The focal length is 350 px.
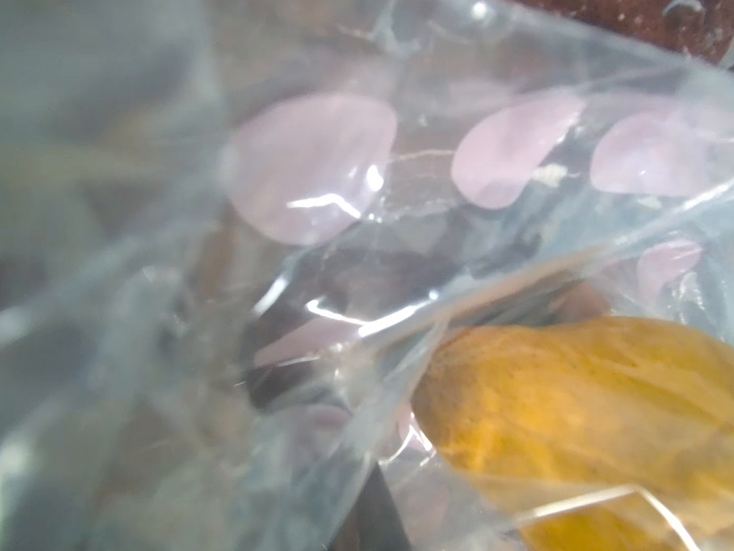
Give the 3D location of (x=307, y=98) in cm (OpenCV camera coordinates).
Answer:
(-1.2, -3.2, 6.7)

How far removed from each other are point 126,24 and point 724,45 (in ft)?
0.535

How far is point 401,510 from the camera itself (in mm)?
84

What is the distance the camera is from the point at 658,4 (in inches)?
3.87

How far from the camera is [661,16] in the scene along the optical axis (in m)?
0.100

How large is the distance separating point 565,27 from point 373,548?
0.379ft

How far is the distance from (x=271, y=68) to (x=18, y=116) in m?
0.040

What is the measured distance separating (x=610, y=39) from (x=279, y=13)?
87mm

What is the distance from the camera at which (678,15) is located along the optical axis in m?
0.102

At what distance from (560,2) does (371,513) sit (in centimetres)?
11.6

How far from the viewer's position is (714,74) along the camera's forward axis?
0.116 m

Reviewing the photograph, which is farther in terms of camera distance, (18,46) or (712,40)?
(712,40)

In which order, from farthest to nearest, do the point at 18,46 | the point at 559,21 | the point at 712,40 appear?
the point at 712,40 > the point at 559,21 > the point at 18,46

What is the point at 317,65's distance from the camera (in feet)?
0.216

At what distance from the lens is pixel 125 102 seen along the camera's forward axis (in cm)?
5.5

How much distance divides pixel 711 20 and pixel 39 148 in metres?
0.170

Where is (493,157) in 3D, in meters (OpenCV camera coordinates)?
(0.031, -0.027, 0.089)

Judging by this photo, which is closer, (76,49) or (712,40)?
(76,49)

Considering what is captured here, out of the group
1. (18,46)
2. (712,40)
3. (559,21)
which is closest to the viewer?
(18,46)

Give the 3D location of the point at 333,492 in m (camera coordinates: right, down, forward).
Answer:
(-0.008, 0.045, 0.079)

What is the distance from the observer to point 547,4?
84 millimetres

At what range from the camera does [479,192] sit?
9.0 centimetres
